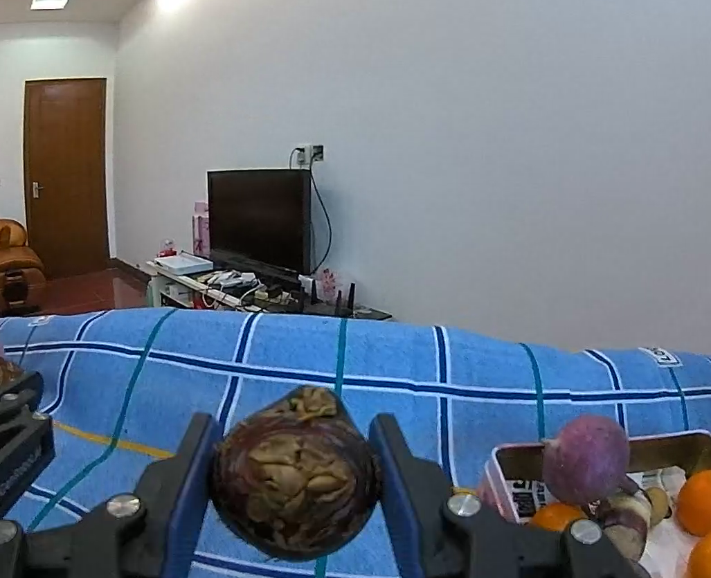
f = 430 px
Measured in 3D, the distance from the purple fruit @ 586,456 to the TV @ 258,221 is 6.2 ft.
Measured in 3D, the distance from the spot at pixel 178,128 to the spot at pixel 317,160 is 4.8 ft.
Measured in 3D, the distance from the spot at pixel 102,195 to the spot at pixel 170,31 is 6.6 ft.
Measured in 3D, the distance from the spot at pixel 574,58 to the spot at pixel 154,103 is 9.9 ft.
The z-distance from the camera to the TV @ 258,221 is 6.3 ft.
